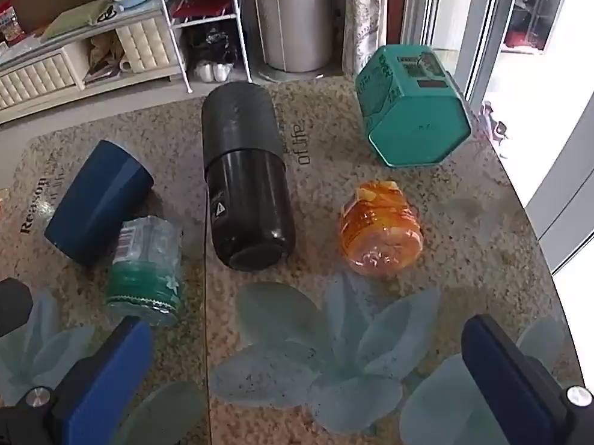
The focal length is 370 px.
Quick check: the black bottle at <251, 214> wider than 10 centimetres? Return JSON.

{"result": false}

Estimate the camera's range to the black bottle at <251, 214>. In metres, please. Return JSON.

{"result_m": 0.278}

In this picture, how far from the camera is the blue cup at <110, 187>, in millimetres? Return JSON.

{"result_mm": 314}

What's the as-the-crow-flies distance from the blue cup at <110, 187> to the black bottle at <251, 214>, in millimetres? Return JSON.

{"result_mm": 151}

